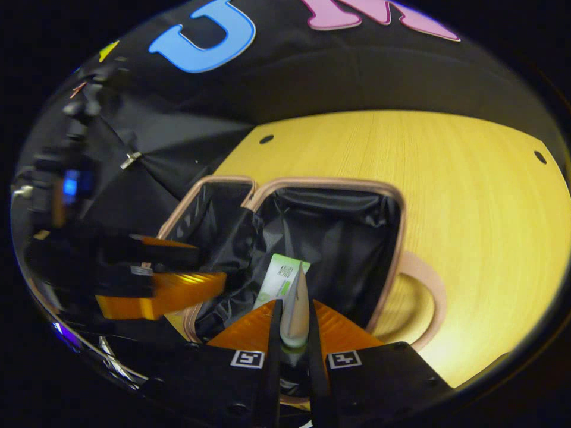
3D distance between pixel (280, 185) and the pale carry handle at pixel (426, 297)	28 cm.
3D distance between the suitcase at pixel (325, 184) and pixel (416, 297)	21 cm.
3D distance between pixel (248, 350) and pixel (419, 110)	60 cm.
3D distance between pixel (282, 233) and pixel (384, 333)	23 cm.
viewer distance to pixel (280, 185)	29 cm.
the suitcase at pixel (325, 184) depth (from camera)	25 cm.
